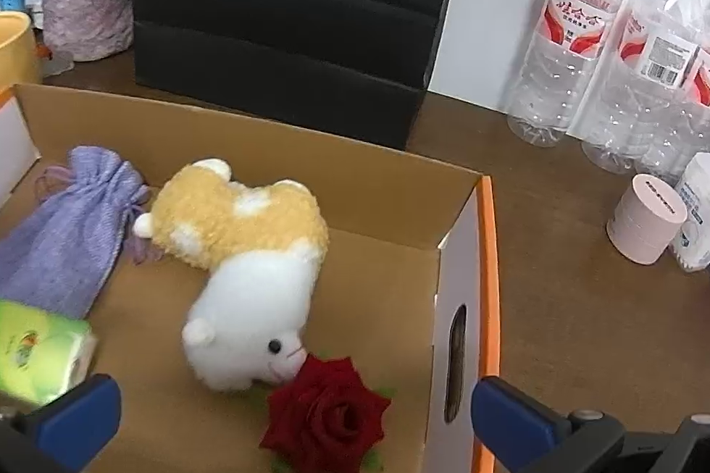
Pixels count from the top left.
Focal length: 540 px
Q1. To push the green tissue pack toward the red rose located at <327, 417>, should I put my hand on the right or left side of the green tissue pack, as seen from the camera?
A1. left

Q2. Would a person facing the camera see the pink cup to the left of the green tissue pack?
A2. yes

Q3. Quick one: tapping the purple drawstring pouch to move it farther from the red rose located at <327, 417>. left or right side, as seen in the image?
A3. right

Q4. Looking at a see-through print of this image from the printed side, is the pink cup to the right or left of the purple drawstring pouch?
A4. right

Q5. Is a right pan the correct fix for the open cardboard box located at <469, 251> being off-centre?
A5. yes

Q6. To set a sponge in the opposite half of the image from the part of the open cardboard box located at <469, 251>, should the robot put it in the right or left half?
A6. left

